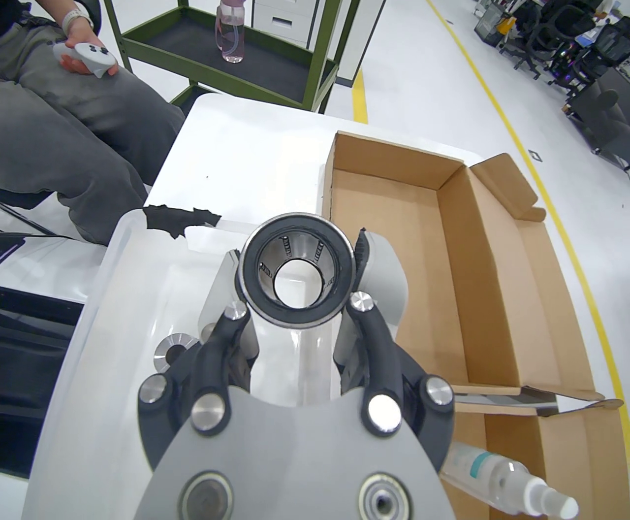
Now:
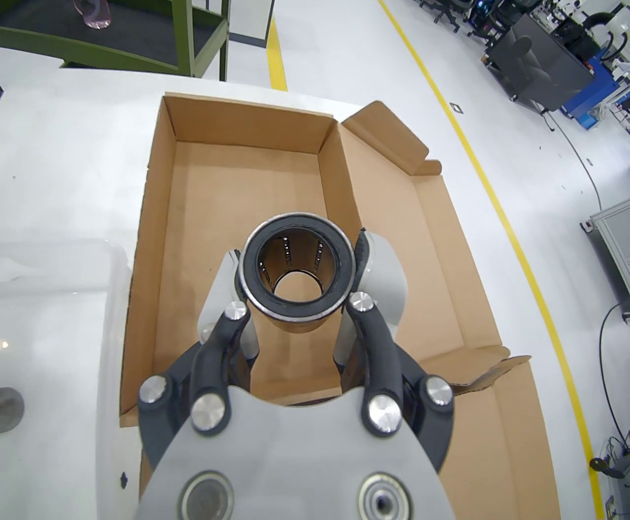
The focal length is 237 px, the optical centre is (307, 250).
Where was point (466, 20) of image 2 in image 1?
[547, 69]
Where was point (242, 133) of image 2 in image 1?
[382, 167]
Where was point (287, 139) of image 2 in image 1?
[417, 175]
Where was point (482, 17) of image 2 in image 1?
[564, 67]
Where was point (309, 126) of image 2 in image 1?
[440, 167]
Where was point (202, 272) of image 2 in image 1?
hidden
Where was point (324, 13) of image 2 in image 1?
[407, 57]
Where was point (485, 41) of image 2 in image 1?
[567, 91]
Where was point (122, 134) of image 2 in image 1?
[287, 157]
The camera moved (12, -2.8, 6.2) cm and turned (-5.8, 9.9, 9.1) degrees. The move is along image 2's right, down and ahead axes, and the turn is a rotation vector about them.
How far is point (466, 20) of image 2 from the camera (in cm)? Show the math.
In image 1: (547, 69)
Lens distortion: too large to triangulate
Depth ≈ 309.2 cm
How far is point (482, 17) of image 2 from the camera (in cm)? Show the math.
In image 1: (564, 67)
Lens distortion: too large to triangulate
Depth ≈ 281.1 cm
